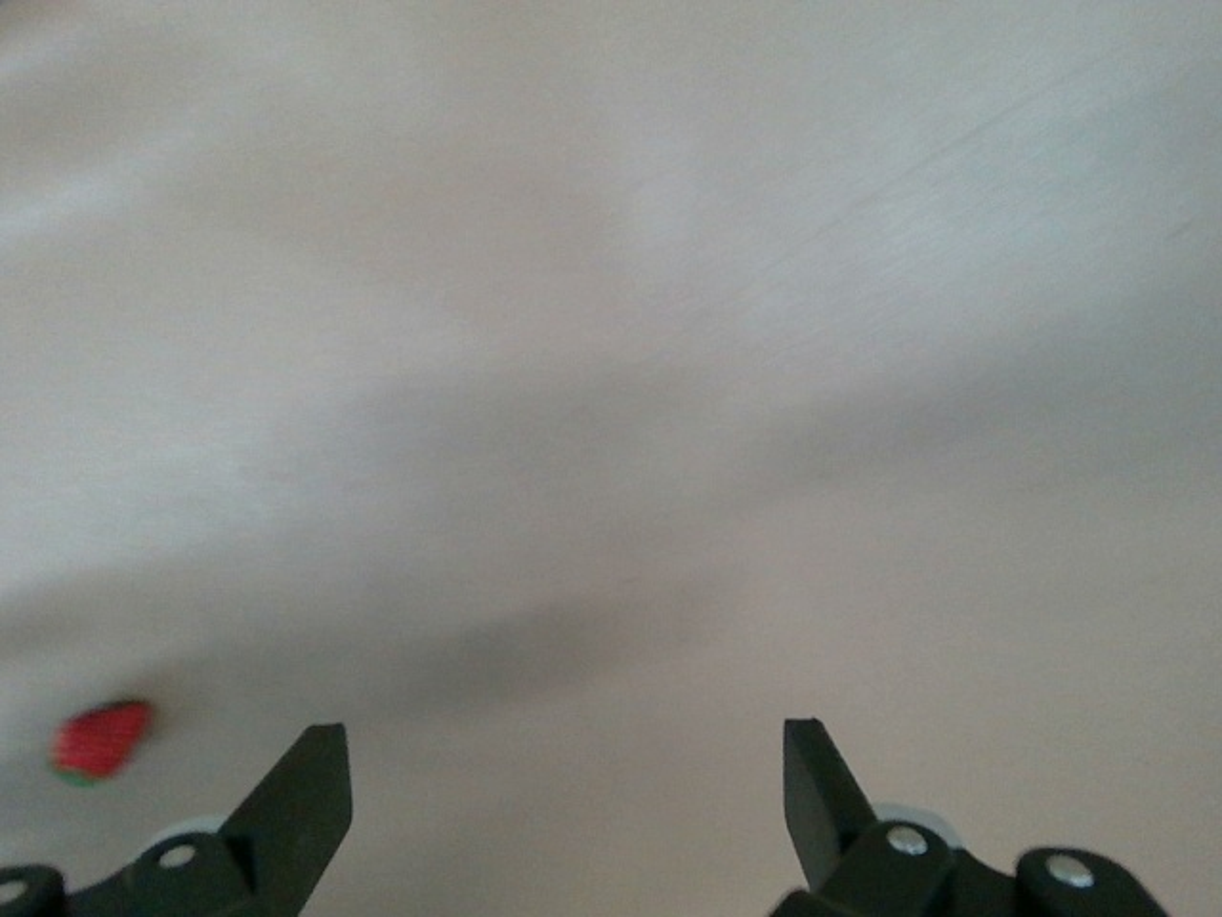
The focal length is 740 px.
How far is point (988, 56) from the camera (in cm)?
26.8
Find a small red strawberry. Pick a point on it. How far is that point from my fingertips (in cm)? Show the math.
Where the fingertips would meet: pixel (567, 730), depth ≈ 16.4 cm
Small red strawberry: pixel (96, 744), depth ≈ 34.4 cm
Forward = object depth − fingertip depth = 34.4 − 16.4 = 18.0 cm
Right of the fingertips ≈ -23.4 cm
Down from the fingertips ≈ 7.3 cm
Total distance = √(forward² + right² + down²) = √(18.0² + (-23.4)² + 7.3²) = 30.4 cm
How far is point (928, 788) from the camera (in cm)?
32.3
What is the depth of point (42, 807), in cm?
36.1
